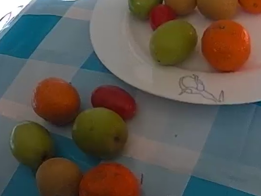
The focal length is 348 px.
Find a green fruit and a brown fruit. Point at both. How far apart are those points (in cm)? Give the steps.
Green fruit: pixel (99, 132), depth ≈ 19.6 cm
Brown fruit: pixel (57, 177), depth ≈ 19.0 cm
Difference across the image ≈ 3.4 cm
Depth difference = 19.6 - 19.0 = 0.6 cm
Total distance = sqrt(difference across the image^2 + depth difference^2) = sqrt(3.4^2 + 0.6^2) = 3.5 cm
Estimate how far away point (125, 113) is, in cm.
21.4
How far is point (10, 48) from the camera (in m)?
0.311
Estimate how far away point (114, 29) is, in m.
0.260
